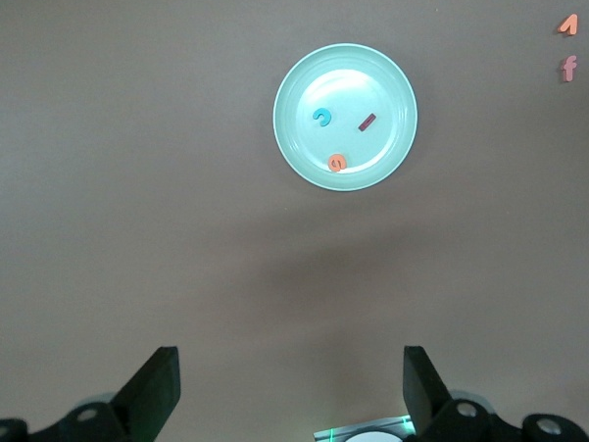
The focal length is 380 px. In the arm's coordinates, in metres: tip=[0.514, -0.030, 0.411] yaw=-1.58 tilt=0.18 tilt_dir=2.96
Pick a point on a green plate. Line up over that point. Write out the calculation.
Green plate: pixel (343, 83)
Going straight down, the gripper lands at: (317, 181)
Error right in the picture: about 0.038 m
Error up in the picture: about 0.134 m
Picture right, in the arm's axes = (cos(yaw), sin(yaw)) = (cos(-1.58), sin(-1.58)) = (-0.009, -1.000)
Picture up, in the arm's axes = (-sin(yaw), cos(yaw)) = (1.000, -0.009)
Move = error right * picture right + error up * picture up = 0.038 * (-0.009, -1.000) + 0.134 * (1.000, -0.009) = (0.134, -0.039) m
New position = tip + move = (0.514, -0.030) + (0.134, -0.039) = (0.648, -0.069) m
Length of the move = sqrt(0.134^2 + (-0.039)^2) = 0.140 m
Lined up already (within 0.02 m)? 0.140 >= 0.02, so no
